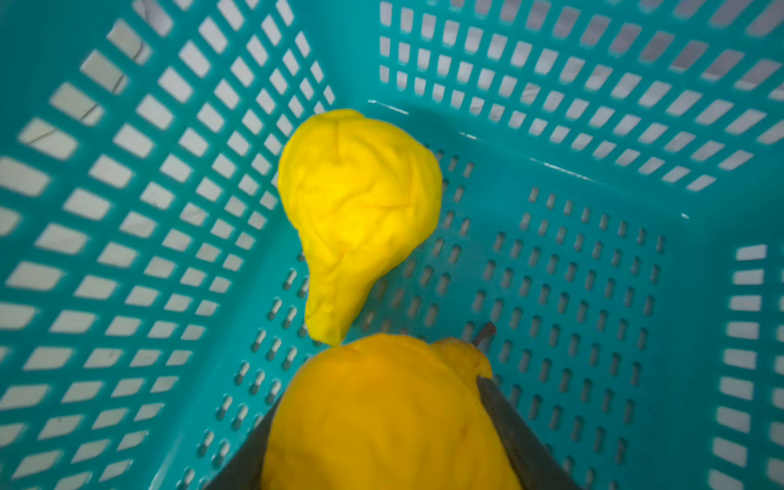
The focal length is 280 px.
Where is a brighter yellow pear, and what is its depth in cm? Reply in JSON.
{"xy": [356, 203], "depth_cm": 8.8}
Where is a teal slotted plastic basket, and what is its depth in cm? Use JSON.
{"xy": [594, 254], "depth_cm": 14.0}
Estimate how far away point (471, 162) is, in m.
0.156
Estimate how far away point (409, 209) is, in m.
0.089
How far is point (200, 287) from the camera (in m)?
0.117
